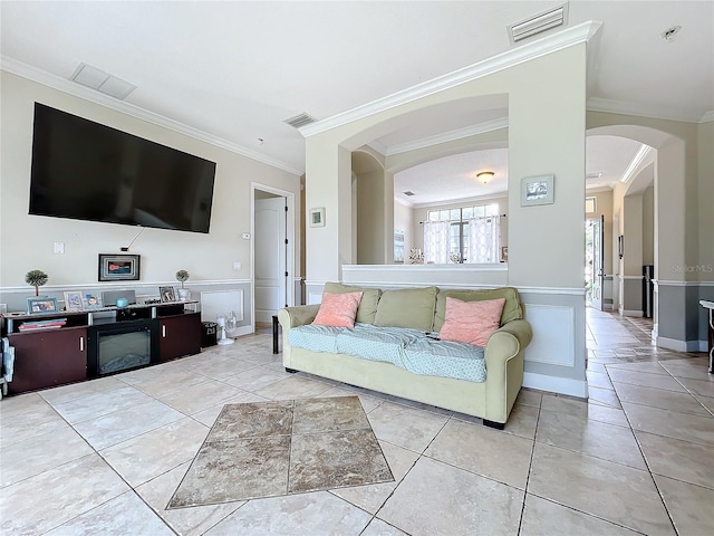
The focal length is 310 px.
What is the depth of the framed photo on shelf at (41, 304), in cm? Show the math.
Edge pixels: (27, 305), (58, 304)
Real span ≈ 28.3 cm
Span in pixels = √((58 - 27)² + (305 - 304)²) = 31 px
Depth = focal length · real span / span in pixels = 310 · 28.3 / 31 = 283.0 cm
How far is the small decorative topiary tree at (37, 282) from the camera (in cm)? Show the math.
Edge pixels: (47, 275), (35, 295)
Real span ≈ 20.7 cm
Span in pixels = √((47 - 35)² + (295 - 275)²) = 23 px
Depth = focal length · real span / span in pixels = 310 · 20.7 / 23 = 279.0 cm
